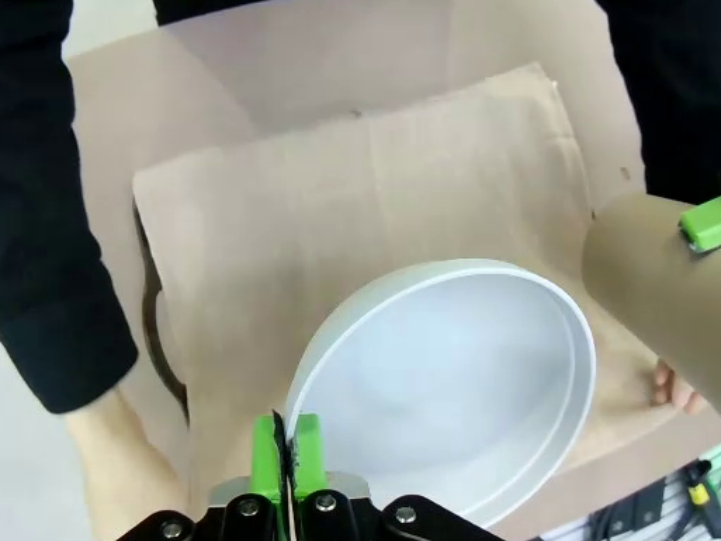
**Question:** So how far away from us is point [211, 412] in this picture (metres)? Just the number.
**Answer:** 0.424

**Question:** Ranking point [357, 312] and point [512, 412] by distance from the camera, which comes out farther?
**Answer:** point [512, 412]

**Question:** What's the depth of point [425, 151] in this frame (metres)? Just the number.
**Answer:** 0.457

